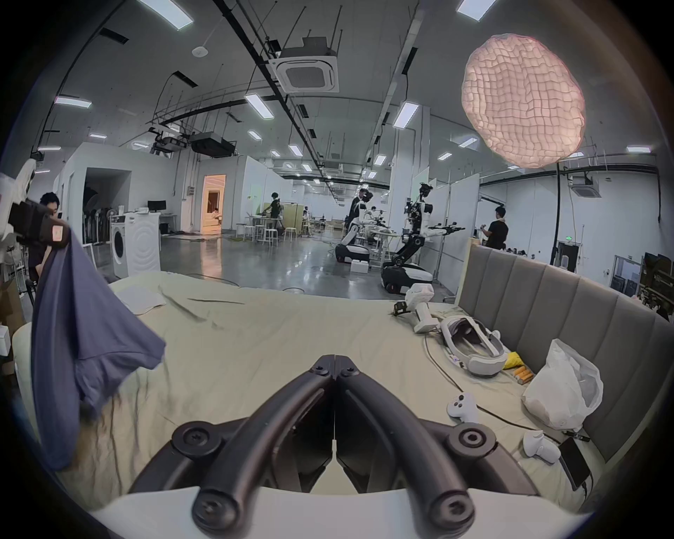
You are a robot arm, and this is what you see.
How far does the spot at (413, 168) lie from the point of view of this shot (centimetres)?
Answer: 515.5 cm
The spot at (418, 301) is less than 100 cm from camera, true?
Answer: yes
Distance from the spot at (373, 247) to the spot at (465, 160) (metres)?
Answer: 5.309 m
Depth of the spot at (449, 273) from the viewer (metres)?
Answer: 2.767 m
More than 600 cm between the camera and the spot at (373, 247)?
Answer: no
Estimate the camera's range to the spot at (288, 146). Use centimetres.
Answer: 634.7 cm
